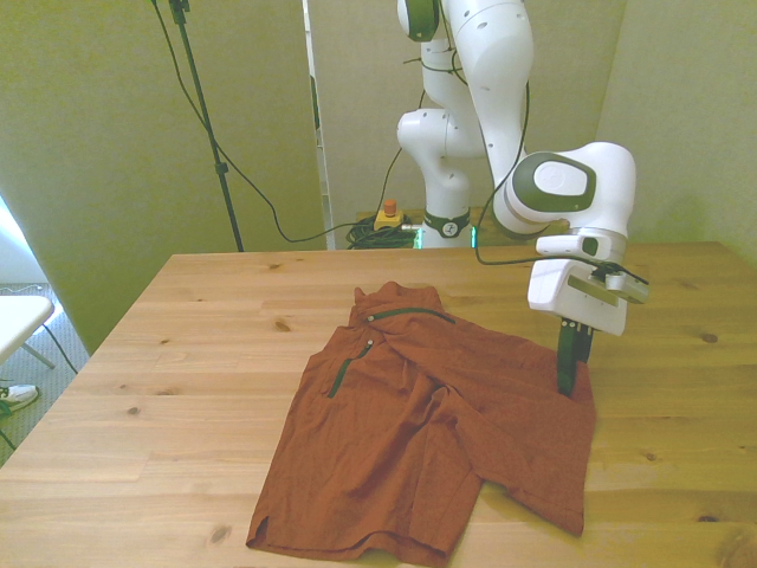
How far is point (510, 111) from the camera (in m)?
0.732
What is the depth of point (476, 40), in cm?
68.1
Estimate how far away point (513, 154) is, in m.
0.746
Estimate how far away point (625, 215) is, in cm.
62.4
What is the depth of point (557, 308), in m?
0.578
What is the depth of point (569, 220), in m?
0.637
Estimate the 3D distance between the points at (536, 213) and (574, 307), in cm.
13.5
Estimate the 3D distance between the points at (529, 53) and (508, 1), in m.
0.076
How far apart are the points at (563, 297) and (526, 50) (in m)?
0.354
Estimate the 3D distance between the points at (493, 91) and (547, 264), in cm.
29.5
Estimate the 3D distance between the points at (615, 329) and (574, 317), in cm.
9.6
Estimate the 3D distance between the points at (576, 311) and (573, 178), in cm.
17.5
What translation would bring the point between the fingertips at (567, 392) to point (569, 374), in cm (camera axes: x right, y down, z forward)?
-0.2, -2.6, -1.2
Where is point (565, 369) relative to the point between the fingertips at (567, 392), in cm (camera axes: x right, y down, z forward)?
-0.4, -3.2, -0.7
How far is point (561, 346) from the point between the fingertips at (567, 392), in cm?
6.3
